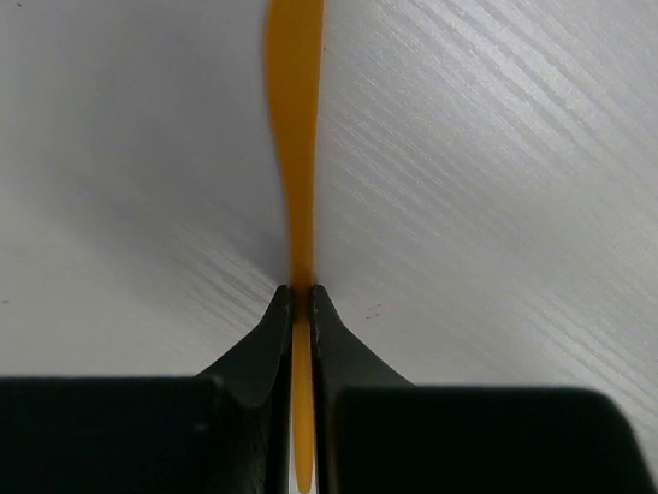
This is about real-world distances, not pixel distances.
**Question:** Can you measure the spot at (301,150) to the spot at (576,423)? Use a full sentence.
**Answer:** Measured in 3D, the distance from the spot at (301,150) to the spot at (576,423) is 10.8 cm.

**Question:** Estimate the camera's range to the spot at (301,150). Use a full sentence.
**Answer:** The distance between the lens and the spot at (301,150) is 13.0 cm.

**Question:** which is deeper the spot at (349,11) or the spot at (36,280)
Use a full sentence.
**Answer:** Checking the spot at (349,11) against the spot at (36,280), the farther from the camera turns out to be the spot at (36,280).

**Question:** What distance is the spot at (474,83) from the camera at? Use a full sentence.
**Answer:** The range from the camera to the spot at (474,83) is 12.5 cm.

